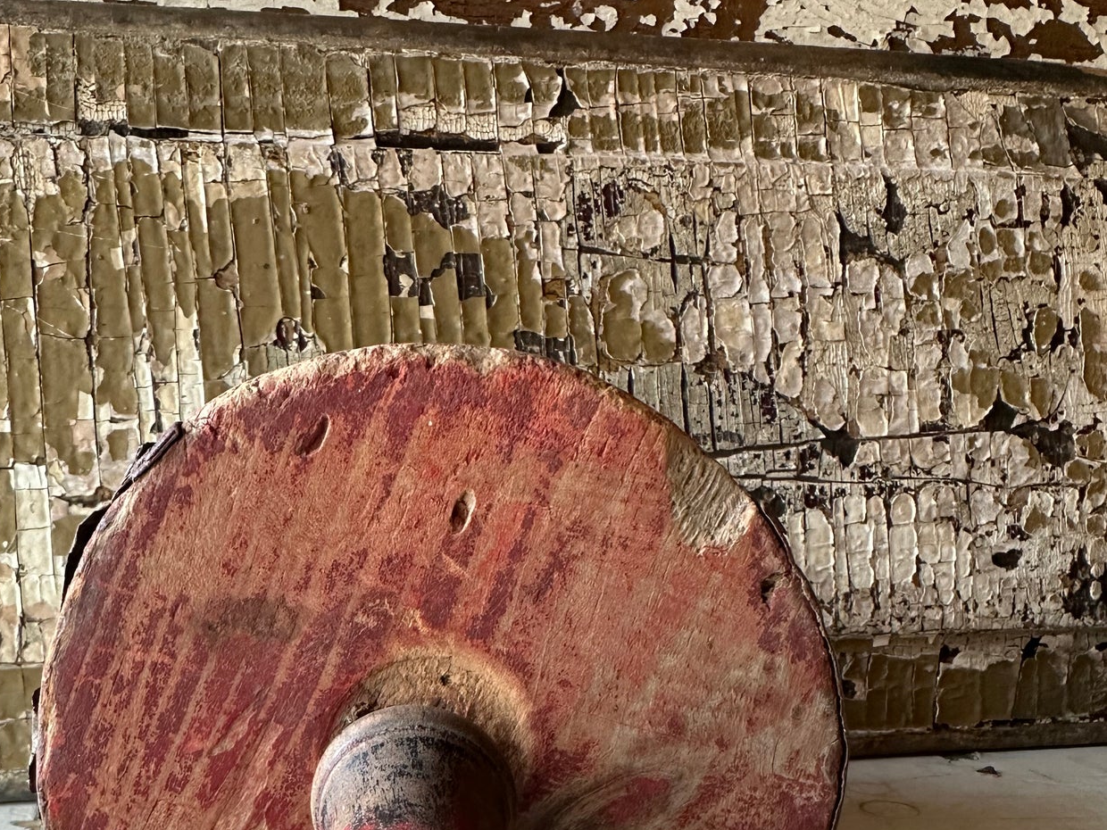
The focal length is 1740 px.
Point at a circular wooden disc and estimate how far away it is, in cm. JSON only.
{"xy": [466, 616], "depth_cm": 25.1}
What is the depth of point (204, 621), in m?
0.248
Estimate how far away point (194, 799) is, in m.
0.255
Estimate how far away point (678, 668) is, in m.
0.253
